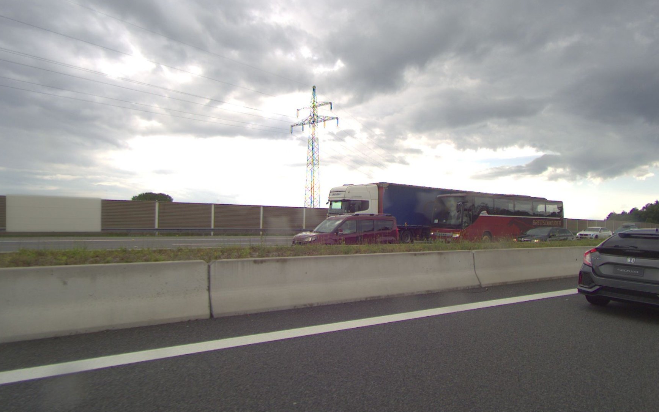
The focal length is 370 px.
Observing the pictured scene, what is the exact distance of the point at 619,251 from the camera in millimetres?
4835

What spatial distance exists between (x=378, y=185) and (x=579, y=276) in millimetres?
19627

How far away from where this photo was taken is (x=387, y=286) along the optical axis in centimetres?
715

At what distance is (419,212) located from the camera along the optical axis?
86.7ft

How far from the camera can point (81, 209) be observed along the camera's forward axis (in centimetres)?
3035

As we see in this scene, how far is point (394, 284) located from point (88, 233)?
82.9ft

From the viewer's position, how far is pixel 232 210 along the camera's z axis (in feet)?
121

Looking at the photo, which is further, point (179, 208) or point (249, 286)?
point (179, 208)

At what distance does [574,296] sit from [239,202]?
34632mm

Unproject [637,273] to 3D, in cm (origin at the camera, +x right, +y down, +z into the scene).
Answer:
(385, 82, 474)

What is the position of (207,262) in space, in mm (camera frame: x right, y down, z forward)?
(-1833, 818, 5530)

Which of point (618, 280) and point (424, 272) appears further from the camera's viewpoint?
point (424, 272)

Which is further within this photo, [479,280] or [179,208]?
[179,208]

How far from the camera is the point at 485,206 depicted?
82.1 feet

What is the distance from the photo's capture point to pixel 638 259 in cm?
472

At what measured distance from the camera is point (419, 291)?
24.6 ft

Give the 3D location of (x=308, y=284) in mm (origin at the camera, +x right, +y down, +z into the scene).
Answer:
(-365, 1295, 6370)

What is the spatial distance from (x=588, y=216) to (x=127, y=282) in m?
92.5

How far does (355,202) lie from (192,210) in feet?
60.9

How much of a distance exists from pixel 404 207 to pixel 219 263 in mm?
21179

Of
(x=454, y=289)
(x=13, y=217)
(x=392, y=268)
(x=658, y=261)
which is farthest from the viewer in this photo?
(x=13, y=217)

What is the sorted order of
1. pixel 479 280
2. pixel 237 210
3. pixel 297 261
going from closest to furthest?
pixel 297 261 → pixel 479 280 → pixel 237 210

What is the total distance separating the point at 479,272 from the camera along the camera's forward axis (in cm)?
868
